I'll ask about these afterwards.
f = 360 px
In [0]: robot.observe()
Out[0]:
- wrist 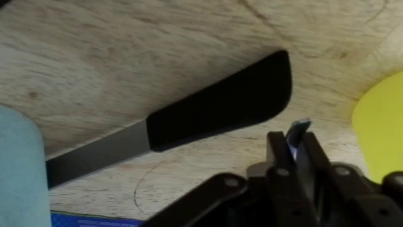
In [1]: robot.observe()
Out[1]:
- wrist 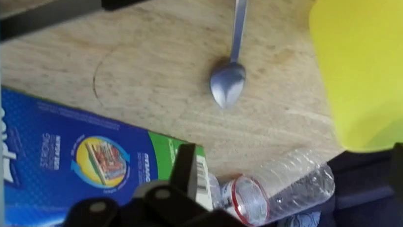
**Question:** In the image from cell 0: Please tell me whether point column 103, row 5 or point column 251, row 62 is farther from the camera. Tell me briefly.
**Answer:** Point column 251, row 62, I'd say.

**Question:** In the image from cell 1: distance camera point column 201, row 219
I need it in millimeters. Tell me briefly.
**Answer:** About 95 mm from the camera.

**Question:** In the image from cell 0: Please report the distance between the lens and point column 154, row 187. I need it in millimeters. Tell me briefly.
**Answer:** About 226 mm.

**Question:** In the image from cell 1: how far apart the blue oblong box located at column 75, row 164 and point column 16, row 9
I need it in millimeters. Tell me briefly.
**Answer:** 106 mm or so.

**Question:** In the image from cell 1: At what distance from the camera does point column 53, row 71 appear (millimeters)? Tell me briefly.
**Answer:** Roughly 225 mm from the viewpoint.

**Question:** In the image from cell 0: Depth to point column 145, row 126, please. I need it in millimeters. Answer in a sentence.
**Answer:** The depth is 168 mm.

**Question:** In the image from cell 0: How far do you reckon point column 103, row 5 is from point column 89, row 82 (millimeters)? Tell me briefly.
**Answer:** Around 36 mm.

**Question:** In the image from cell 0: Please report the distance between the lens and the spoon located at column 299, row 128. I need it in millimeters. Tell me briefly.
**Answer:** 162 mm.

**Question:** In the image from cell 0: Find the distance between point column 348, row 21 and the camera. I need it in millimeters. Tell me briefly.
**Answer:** 144 mm or so.

